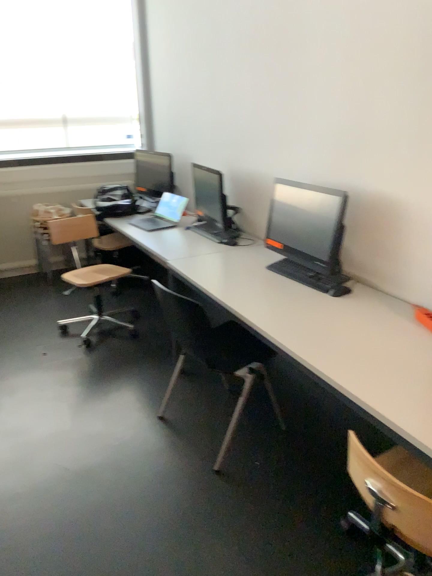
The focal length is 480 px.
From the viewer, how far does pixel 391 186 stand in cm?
209

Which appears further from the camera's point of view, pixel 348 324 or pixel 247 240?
pixel 247 240

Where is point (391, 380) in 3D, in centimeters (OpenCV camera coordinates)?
(57, 32, 154)

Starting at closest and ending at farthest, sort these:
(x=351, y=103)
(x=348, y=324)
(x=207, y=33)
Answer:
(x=348, y=324)
(x=351, y=103)
(x=207, y=33)

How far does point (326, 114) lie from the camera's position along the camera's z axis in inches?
93.6

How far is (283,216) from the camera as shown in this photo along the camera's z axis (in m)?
2.48

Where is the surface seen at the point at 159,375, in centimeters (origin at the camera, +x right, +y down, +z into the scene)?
(-34, 58, 297)

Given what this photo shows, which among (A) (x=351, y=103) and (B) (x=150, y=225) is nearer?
(A) (x=351, y=103)

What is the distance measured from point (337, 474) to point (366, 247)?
105 centimetres

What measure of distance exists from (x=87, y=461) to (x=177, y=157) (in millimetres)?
2651

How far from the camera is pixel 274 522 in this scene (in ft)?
6.28

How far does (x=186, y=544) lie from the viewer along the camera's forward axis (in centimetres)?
183

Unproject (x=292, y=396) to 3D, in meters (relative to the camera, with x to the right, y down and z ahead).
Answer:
(0.44, 0.65, 2.72)

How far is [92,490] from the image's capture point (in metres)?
2.08

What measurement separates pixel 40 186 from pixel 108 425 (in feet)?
9.52

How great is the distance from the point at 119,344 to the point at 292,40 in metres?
2.18

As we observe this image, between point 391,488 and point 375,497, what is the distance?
10 cm

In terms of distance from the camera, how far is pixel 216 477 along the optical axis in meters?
2.15

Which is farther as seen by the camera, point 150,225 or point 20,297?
point 20,297

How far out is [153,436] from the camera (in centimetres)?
241

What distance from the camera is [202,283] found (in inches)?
94.6

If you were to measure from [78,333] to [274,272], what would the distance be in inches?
66.0

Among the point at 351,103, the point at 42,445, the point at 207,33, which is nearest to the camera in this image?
the point at 351,103
